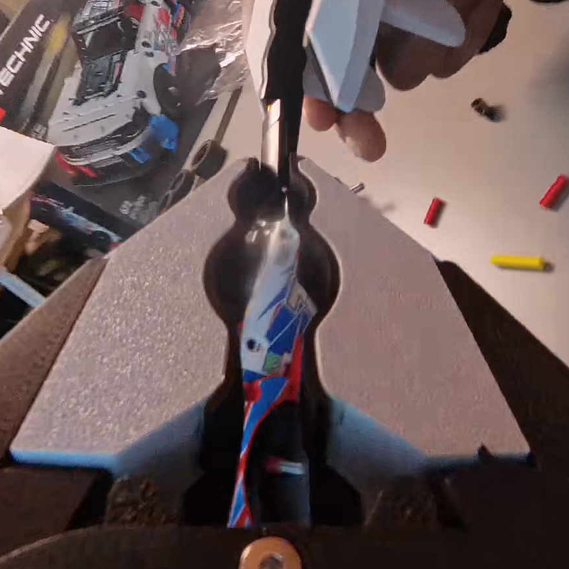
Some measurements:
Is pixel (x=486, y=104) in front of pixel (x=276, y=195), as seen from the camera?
No
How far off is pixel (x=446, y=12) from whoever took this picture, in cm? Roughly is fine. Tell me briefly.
Looks like 17 cm.
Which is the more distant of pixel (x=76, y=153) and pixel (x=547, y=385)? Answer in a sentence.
Pixel (x=76, y=153) is deeper.
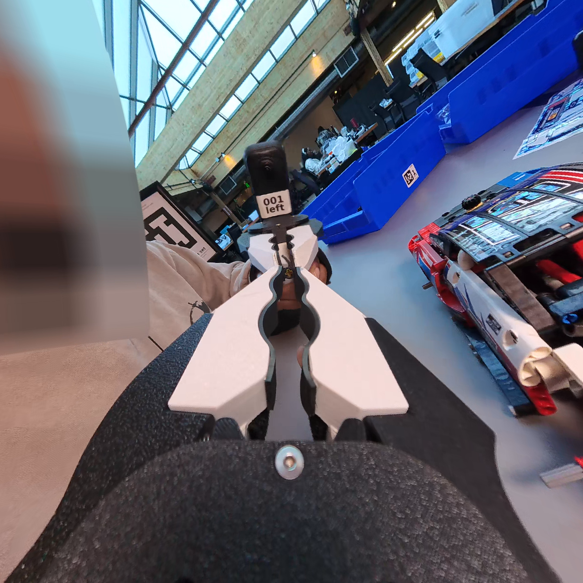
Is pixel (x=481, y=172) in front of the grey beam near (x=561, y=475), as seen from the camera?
No
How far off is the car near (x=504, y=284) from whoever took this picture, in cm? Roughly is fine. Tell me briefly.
Looks like 12 cm.
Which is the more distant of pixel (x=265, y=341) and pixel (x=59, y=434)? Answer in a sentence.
Pixel (x=59, y=434) is deeper.
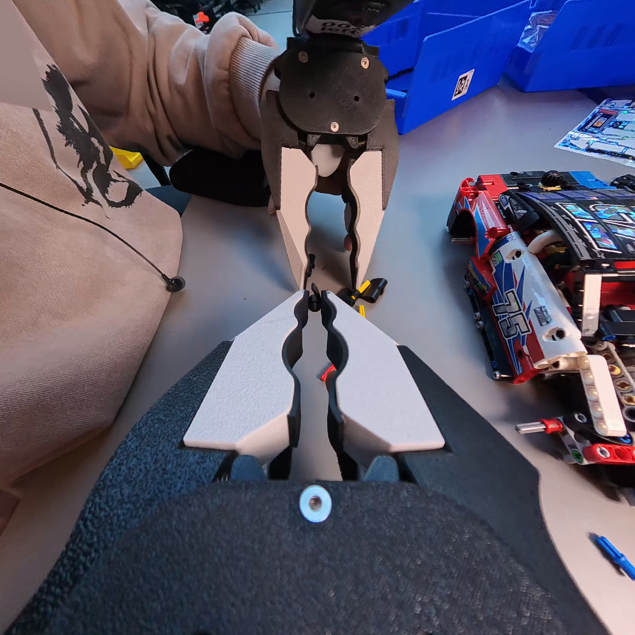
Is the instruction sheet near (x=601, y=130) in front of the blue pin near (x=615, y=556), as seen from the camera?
No
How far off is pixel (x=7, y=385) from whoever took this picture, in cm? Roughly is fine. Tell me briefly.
Looks like 14 cm.
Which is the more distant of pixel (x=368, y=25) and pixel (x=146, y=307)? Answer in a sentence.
Pixel (x=146, y=307) is deeper.
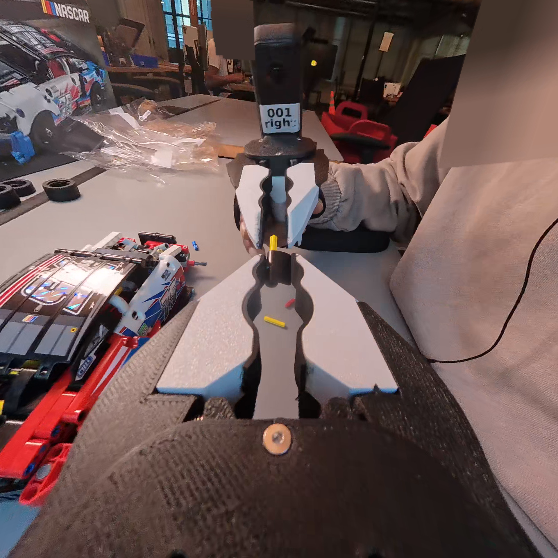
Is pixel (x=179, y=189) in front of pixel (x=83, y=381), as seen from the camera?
No
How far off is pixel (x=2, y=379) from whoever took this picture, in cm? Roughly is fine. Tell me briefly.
Looks like 14 cm.
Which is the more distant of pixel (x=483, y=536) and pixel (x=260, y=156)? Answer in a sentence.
Pixel (x=260, y=156) is deeper.
